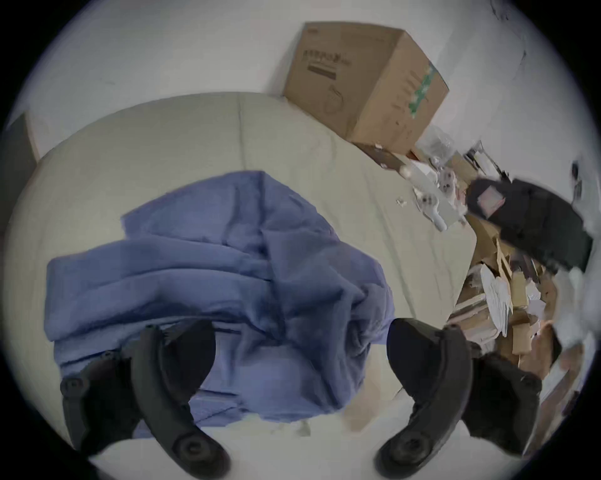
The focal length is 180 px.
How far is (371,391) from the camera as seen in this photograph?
157 mm

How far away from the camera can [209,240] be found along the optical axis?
0.192 meters

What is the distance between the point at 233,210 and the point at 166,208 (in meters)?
0.097

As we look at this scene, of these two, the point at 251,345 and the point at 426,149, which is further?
the point at 426,149

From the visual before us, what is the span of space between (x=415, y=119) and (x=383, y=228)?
703mm

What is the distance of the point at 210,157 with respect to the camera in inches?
11.59

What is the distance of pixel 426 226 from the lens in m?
0.415

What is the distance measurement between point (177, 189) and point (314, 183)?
0.247 metres

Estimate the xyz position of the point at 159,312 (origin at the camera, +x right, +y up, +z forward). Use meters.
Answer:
(-0.139, -0.071, 0.130)

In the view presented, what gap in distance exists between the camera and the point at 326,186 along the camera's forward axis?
1.134 feet

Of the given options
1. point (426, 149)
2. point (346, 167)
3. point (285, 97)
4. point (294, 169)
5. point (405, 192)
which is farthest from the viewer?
point (426, 149)

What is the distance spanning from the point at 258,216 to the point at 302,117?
22.77 inches

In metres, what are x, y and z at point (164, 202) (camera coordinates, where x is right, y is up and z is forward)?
(-0.191, 0.054, 0.199)

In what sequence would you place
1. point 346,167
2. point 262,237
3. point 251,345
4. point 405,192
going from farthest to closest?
point 405,192 → point 346,167 → point 262,237 → point 251,345

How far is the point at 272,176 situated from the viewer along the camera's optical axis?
0.309m

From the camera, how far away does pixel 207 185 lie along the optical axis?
0.771 feet

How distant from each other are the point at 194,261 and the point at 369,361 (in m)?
0.237

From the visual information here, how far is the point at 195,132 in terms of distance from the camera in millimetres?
336

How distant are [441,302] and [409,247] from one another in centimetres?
13.6

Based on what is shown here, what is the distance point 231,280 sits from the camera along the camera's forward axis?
0.167 m

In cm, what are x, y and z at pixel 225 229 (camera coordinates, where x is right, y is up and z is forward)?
(-9.2, 1.4, 20.7)

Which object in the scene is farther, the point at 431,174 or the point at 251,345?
the point at 431,174

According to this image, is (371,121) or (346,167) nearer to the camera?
(346,167)
